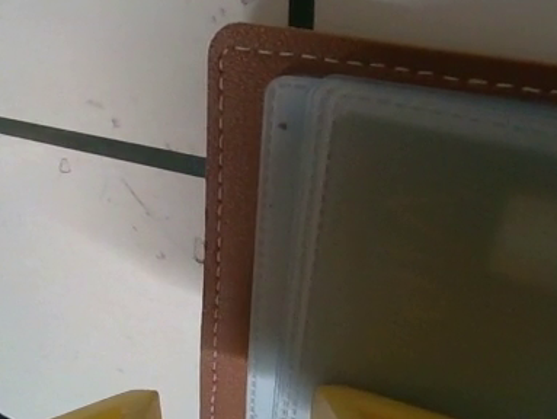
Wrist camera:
Report the depth value at point x=355, y=373. Measure in centimeters. Roughly is fine. Answer: 9cm
closest to cam between point x=442, y=160 and point x=221, y=278? Answer: Point x=442, y=160
What is the Euclidean distance between point x=357, y=205 and point x=2, y=64, in centimeters? Roughly is fine. Answer: 8cm
How far is point x=339, y=394 from me, looking through this camera, in centimeters? Roughly is fine. Answer: 9cm
Estimate the camera's range to point x=117, y=176. Measure in centimeters. Roughly is fine. Answer: 11cm
Compute the depth of point x=357, y=205 in camera coordinates. Measure in centimeters. Roughly is fine. Answer: 8cm
